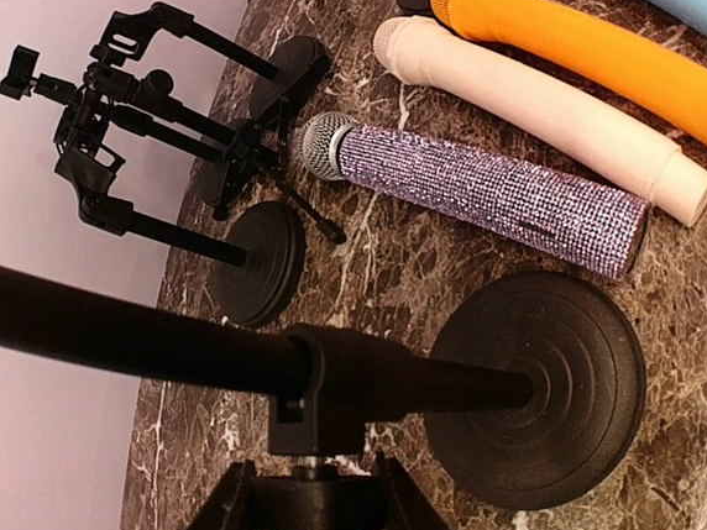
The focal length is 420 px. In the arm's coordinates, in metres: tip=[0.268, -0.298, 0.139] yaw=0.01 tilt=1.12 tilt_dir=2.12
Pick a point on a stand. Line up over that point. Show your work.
Stand: at (330, 381)
Going straight down, the gripper lands at: (501, 450)
Gap right in the image ≈ 0.022 m (measured in the arm's xy plane; from this camera angle, the point appears left of the landing spot)
Gap up in the image ≈ 0.021 m
Image right, in the arm's axes = (cos(yaw), sin(yaw)) = (cos(0.01), sin(0.01)) = (1.000, 0.010)
Image up, in the arm's axes = (-sin(yaw), cos(yaw)) = (-0.010, 1.000)
Move = gap right · image right + gap up · image up = 0.022 · (1.000, 0.010) + 0.021 · (-0.010, 1.000) = (0.022, 0.021) m
Goal = tip + move = (0.268, -0.298) + (0.022, 0.021) = (0.290, -0.277) m
Length of the move = √(0.022² + 0.021²) = 0.030 m
Already lined up (within 0.02 m)? 0.030 ≥ 0.02, so no
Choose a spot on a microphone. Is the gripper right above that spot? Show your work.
Microphone: at (582, 221)
Going straight down, the gripper lands at: (501, 450)
Gap right in the image ≈ 0.062 m
Gap up in the image ≈ 0.082 m
Image right, in the arm's axes = (cos(yaw), sin(yaw)) = (cos(0.01), sin(0.01)) = (1.000, 0.010)
Image up, in the arm's axes = (-sin(yaw), cos(yaw)) = (-0.010, 1.000)
Move = gap right · image right + gap up · image up = 0.062 · (1.000, 0.010) + 0.082 · (-0.010, 1.000) = (0.061, 0.083) m
Goal = tip + move = (0.268, -0.298) + (0.061, 0.083) = (0.329, -0.215) m
Length of the move = √(0.061² + 0.083²) = 0.103 m
Lined up (within 0.02 m)? 0.103 ≥ 0.02, so no
